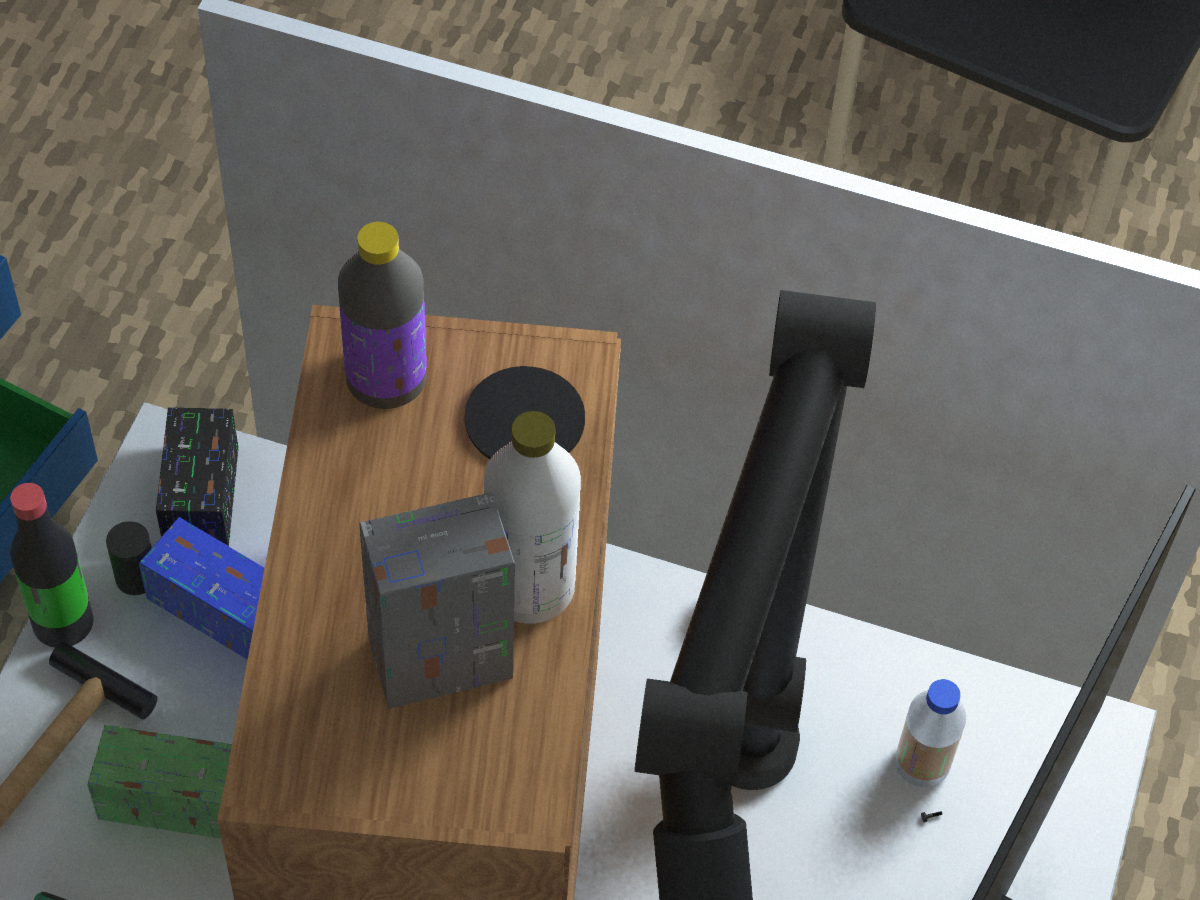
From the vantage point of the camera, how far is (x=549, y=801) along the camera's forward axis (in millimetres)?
1828

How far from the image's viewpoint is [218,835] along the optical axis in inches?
93.92

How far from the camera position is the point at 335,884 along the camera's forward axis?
1.888m

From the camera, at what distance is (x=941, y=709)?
7.675 ft

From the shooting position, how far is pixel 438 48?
152.70 inches

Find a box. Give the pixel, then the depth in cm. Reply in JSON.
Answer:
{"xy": [198, 470], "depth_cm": 252.8}

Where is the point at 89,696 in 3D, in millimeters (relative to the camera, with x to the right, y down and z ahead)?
(-489, 236, 2441)

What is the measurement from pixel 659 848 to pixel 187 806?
0.630 metres

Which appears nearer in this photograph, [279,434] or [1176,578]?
[1176,578]

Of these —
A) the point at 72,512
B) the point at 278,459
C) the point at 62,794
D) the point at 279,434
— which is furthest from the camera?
the point at 72,512

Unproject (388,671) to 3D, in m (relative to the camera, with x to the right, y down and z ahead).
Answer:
(-0.151, 0.158, 1.816)

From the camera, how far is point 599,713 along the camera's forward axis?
8.130 feet

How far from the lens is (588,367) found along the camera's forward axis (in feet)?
6.686

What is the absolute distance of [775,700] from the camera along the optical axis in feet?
7.630

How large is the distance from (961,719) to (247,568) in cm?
69.9

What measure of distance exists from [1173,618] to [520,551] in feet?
5.779

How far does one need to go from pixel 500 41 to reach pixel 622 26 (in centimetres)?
19.0
